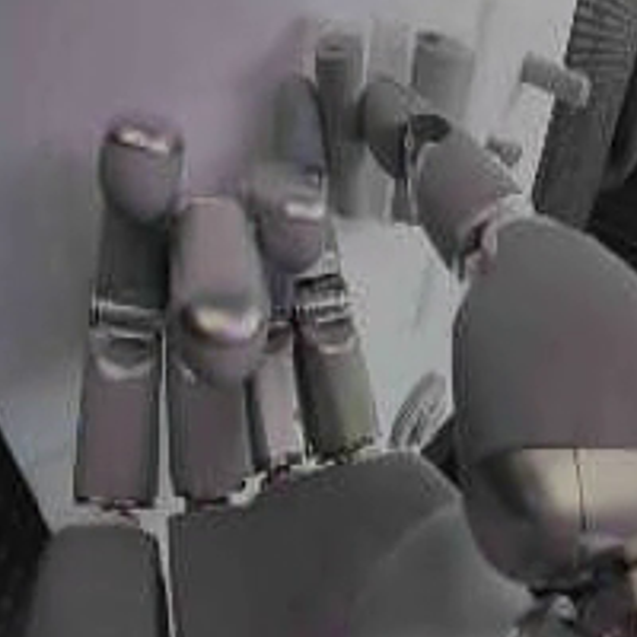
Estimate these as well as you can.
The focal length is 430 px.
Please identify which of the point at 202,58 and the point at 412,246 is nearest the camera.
point at 202,58
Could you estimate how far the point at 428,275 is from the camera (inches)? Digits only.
10.1
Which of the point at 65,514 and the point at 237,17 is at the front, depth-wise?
point at 237,17
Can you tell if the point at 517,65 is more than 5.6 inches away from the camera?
yes
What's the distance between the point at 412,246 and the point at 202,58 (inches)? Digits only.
5.9
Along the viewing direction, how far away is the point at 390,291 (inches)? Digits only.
9.2
